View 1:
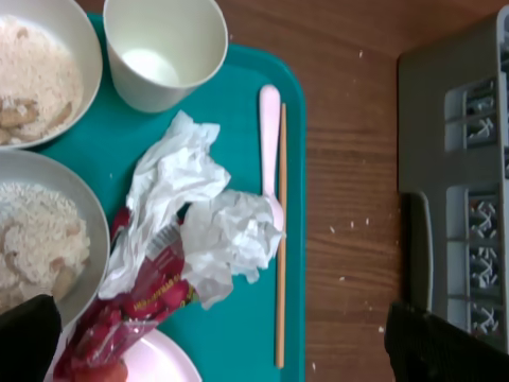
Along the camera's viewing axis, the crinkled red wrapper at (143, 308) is 21.0 cm out.
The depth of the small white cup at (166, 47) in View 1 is 26.9 cm.
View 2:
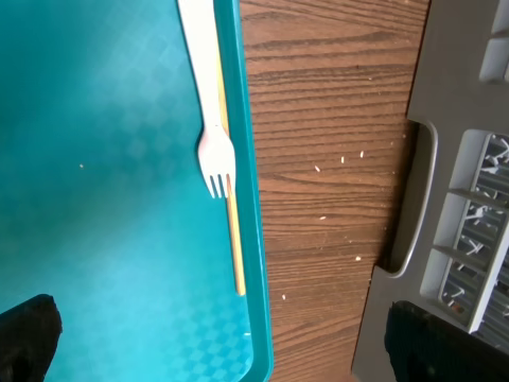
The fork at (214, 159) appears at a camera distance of 24.3 cm.
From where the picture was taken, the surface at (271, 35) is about 24.6 cm away.
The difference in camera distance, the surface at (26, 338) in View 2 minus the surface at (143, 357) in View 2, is -21.6 cm.
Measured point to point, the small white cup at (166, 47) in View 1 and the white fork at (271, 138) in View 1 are 11.9 cm apart.
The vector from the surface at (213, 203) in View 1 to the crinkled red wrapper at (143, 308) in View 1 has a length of 8.8 cm.
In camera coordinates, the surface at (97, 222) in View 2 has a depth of 23.6 cm.
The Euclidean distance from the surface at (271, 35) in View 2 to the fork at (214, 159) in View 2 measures 9.7 cm.
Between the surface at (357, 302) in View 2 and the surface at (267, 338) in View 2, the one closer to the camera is the surface at (267, 338) in View 2.
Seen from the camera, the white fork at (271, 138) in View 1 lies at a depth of 31.9 cm.
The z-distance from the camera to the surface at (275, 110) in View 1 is 32.0 cm.
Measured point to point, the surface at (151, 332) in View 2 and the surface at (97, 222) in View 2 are 11.3 cm apart.
